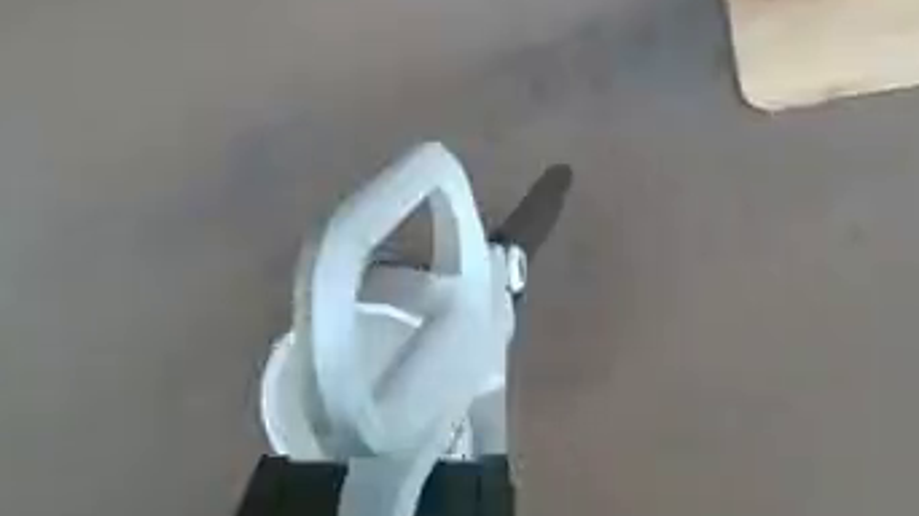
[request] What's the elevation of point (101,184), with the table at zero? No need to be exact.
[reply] Its height is 0 in.
